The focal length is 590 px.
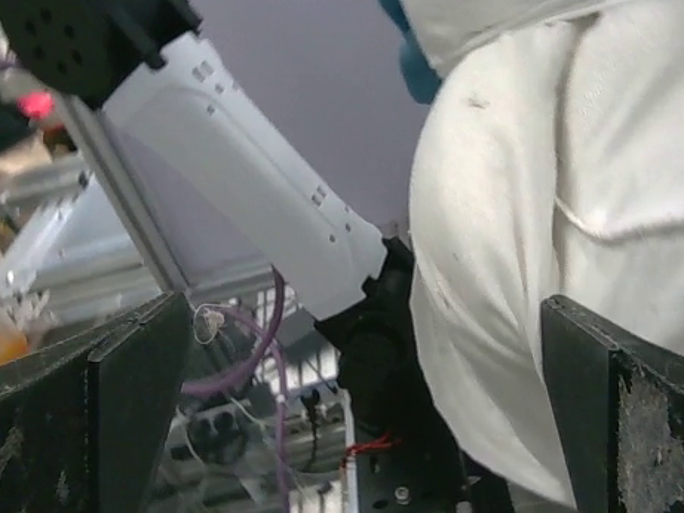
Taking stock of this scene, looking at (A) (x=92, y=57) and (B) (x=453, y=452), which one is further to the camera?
(B) (x=453, y=452)

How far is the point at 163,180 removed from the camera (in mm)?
688

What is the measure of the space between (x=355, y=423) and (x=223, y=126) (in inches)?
10.51

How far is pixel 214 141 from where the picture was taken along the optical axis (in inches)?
13.34

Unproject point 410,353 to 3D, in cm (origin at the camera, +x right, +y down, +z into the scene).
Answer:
(4.8, 6.7, 40.4)

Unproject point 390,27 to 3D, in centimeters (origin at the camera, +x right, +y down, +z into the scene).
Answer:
(5.2, -24.1, 60.3)

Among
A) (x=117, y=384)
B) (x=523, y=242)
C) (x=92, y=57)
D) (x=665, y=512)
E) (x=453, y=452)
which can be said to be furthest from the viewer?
(x=453, y=452)

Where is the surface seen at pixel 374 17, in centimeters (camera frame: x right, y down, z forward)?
(3.4, -25.0, 59.7)

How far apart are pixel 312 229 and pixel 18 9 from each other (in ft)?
0.636

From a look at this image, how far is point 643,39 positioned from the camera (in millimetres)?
166

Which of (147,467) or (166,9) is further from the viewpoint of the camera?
(166,9)

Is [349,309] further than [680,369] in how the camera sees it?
Yes

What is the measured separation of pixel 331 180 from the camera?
2.311ft

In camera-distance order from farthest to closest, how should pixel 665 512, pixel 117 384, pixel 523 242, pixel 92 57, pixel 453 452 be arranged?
pixel 453 452 > pixel 92 57 > pixel 523 242 > pixel 117 384 > pixel 665 512

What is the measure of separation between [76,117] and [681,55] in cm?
59.4

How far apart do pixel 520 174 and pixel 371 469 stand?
0.340 metres

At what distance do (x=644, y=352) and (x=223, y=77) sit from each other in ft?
0.973

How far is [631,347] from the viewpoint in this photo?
0.331ft

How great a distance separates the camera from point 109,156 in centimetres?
64.2

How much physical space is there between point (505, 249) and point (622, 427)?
0.080 metres

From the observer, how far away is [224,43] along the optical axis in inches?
24.11

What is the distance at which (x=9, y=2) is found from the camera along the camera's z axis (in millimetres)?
305

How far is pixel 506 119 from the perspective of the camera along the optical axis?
0.178 metres
